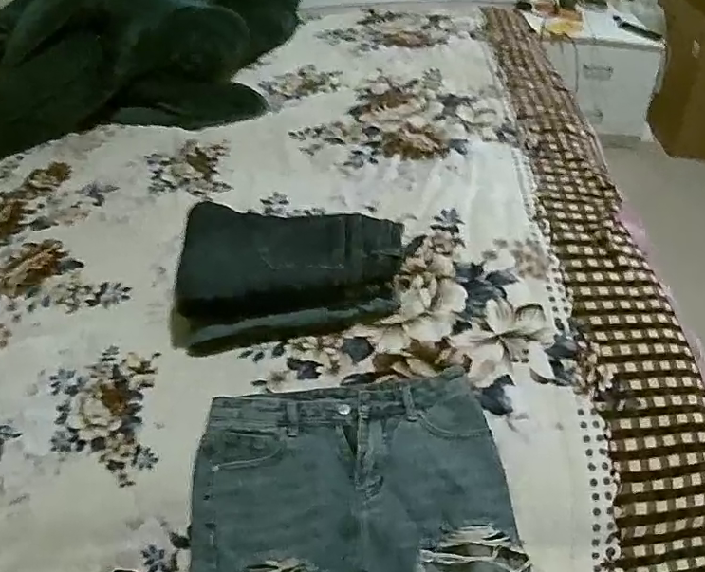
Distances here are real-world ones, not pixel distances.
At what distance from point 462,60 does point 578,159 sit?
1.763 feet

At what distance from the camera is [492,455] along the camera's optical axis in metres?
0.731

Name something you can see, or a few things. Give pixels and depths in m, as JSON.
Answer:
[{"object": "denim shorts", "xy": [352, 499], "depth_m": 0.714}, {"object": "bed", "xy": [44, 371], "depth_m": 0.916}]

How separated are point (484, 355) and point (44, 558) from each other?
0.722 metres

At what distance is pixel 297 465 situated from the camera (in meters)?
0.754

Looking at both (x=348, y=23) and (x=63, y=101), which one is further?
(x=348, y=23)

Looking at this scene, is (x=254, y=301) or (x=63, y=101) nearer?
(x=254, y=301)

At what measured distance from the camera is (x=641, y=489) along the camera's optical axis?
2.231 feet

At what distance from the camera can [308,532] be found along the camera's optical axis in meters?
0.693

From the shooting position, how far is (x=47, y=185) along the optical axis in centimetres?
130.4

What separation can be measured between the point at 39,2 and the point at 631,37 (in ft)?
6.626

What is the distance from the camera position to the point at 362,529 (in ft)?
2.251

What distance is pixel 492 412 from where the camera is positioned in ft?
2.541

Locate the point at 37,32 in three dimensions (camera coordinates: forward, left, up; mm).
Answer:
(1528, 981, 844)

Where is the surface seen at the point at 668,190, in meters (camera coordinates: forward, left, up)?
(1.939, -1.151, 0.406)

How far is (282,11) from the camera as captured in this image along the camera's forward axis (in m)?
1.748

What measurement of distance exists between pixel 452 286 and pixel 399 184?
0.972ft

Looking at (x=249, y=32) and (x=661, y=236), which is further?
(x=661, y=236)
